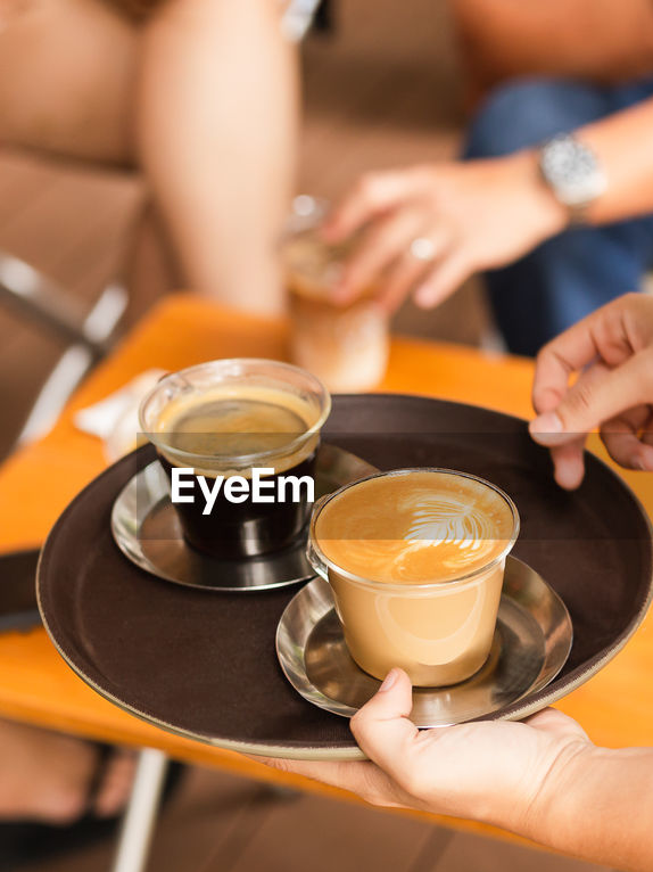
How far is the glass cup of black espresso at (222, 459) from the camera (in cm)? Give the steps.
Opposite edges: (235, 358), (234, 559)
Actual size ≈ 10.4 cm
Size in pixels = √((235 - 234)² + (559 - 358)²) = 201 px
Focal length ≈ 1190 px
Depth = focal length · actual size / size in pixels = 1190 · 10.4 / 201 = 61.6 cm
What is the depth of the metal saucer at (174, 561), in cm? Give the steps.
Opposite edges: (116, 501), (376, 472)
Actual size ≈ 14.2 cm
Size in pixels = √((376 - 116)² + (501 - 472)²) = 262 px
Depth = focal length · actual size / size in pixels = 1190 · 14.2 / 262 = 64.5 cm
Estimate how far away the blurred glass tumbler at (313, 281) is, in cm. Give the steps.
Opposite edges: (315, 199), (335, 393)
Actual size ≈ 18.8 cm
Size in pixels = √((335 - 315)² + (393 - 199)²) = 195 px
Depth = focal length · actual size / size in pixels = 1190 · 18.8 / 195 = 114.7 cm
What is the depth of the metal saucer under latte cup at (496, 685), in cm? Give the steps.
Opposite edges: (278, 661), (571, 633)
Actual size ≈ 14.2 cm
Size in pixels = √((571 - 278)² + (661 - 633)²) = 294 px
Depth = focal length · actual size / size in pixels = 1190 · 14.2 / 294 = 57.5 cm
